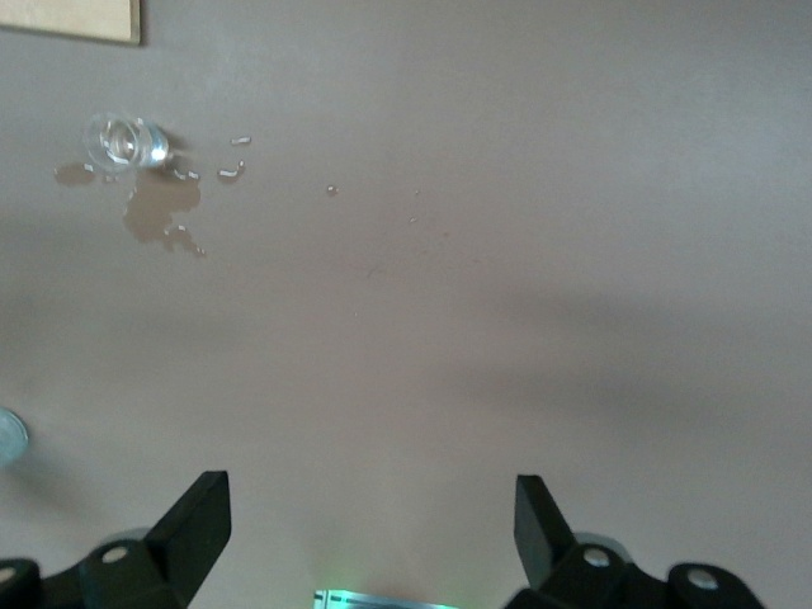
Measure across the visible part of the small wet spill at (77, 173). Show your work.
Real span ≈ 4.1 cm
Edges: (54, 176), (92, 172)
Apparent span = sqrt((92 - 54)^2 + (176 - 172)^2) = 38 px
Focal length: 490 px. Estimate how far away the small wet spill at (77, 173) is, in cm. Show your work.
Distance from the camera = focal length * real span / apparent span = 490 * 4.1 / 38 = 52.9 cm
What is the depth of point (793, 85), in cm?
46.4
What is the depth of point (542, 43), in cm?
46.0
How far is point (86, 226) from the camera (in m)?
0.520
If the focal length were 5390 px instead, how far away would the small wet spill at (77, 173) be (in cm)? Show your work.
Distance from the camera = focal length * real span / apparent span = 5390 * 4.1 / 38 = 581.6 cm
